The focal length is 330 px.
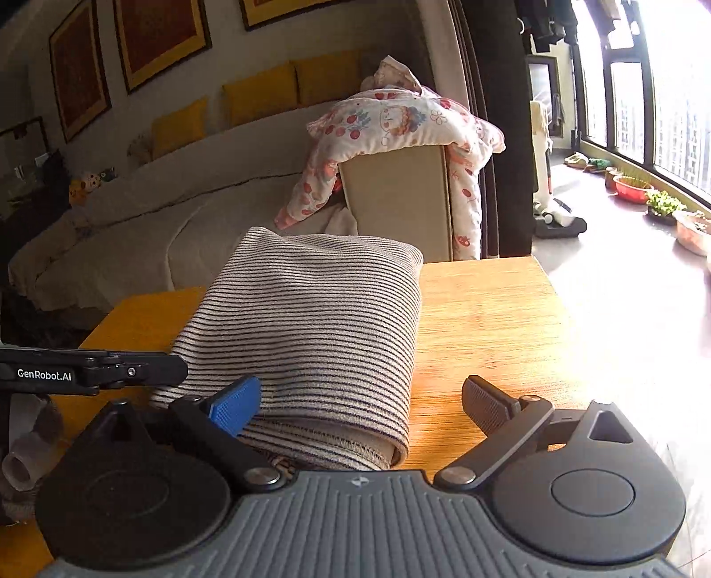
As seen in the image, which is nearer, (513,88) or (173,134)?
(513,88)

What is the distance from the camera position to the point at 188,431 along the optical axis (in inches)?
2.85

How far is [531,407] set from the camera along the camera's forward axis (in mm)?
83

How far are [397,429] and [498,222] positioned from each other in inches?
48.28

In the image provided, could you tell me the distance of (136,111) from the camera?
57.23 inches

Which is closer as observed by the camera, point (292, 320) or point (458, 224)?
point (292, 320)

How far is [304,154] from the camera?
4.319 feet

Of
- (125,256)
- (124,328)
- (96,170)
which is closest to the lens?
(124,328)

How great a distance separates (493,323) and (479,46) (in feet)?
3.477

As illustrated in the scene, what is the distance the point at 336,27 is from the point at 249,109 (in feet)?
1.876

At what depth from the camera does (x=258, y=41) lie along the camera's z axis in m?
1.196

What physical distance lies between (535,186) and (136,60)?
2.397 m

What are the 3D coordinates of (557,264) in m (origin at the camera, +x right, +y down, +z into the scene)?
(0.858, -0.163, 1.255)

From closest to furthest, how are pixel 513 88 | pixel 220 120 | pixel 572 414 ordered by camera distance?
pixel 572 414 → pixel 513 88 → pixel 220 120

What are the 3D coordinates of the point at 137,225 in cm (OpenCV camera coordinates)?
(-106.8, -36.8, 130.5)

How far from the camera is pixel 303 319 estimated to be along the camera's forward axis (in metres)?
0.193

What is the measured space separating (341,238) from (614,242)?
1715 millimetres

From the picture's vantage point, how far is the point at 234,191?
116.3cm

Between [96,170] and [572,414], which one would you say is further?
[96,170]

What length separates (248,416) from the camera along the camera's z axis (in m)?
0.120

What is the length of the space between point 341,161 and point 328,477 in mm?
680

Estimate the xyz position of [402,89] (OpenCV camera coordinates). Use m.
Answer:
(0.100, -0.501, 0.664)

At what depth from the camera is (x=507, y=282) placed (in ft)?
0.982
